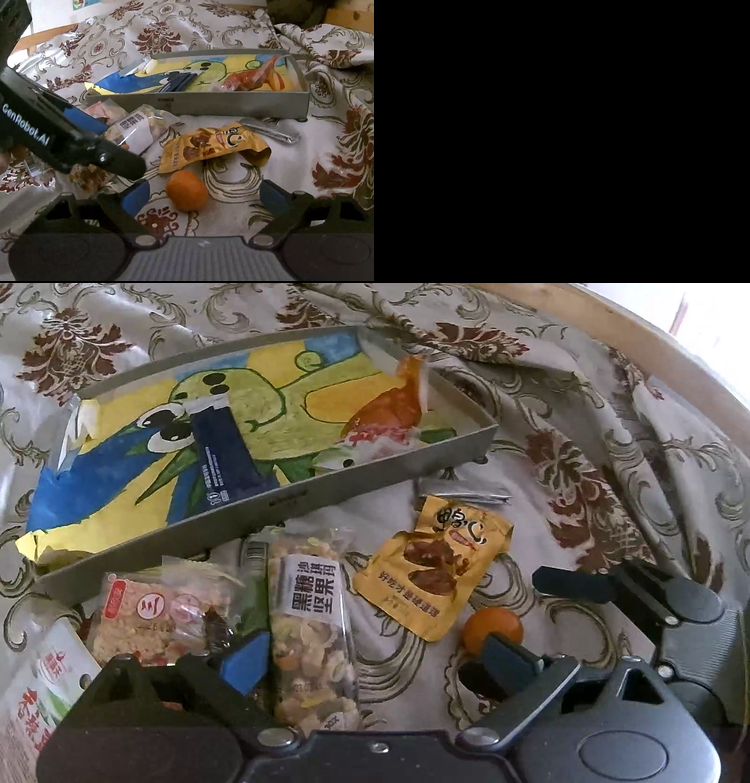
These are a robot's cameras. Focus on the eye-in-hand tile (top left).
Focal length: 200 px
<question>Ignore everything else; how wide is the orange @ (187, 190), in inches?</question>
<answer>1.2</answer>
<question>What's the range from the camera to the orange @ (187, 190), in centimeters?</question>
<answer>14.7</answer>
